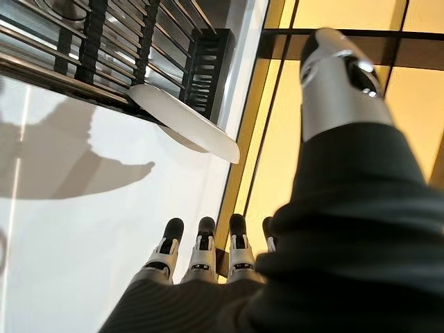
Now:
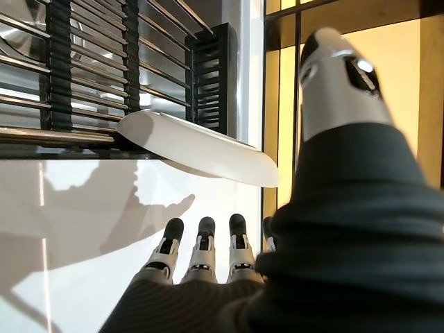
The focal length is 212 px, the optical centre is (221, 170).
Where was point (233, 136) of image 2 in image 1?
[214, 122]
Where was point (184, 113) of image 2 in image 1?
[177, 93]
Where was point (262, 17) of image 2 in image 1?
[260, 30]
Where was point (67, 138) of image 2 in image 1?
[100, 93]
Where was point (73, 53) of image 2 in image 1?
[104, 26]
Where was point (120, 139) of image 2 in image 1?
[132, 103]
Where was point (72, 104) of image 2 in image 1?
[96, 66]
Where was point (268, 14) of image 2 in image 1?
[266, 28]
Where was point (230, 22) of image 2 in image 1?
[232, 29]
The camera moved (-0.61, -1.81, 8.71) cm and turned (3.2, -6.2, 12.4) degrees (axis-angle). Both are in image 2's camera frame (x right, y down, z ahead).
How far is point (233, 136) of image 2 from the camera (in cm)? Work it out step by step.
Same point in image 1: (214, 122)
Lens distortion: small
With the camera's turn undone = (214, 122) rotated by (-3.2, 6.2, -12.4) degrees = (228, 134)
Parallax in x = 228 - 233 = -5 px, too small to triangulate
Depth by eye ≈ 36.7 cm
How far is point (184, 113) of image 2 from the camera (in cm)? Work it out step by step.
Same point in image 1: (177, 93)
Lens distortion: small
With the camera's turn undone = (177, 93) rotated by (-3.2, 6.2, -12.4) degrees = (187, 116)
Parallax in x = 187 - 184 = 3 px, too small to triangulate
Depth by eye ≈ 35.1 cm
